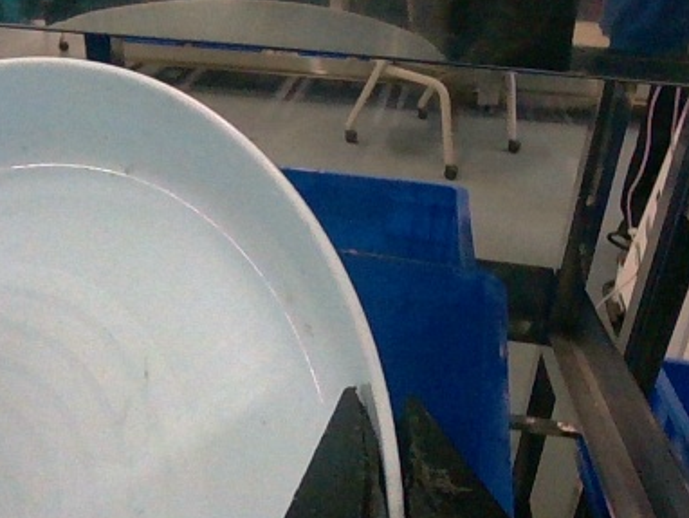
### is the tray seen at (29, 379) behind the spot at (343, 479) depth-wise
Yes

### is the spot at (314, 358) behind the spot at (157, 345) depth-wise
No

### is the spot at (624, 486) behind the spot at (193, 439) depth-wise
Yes

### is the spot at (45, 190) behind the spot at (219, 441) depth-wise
Yes

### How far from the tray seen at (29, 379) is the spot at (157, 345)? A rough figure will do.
I get 1 in.

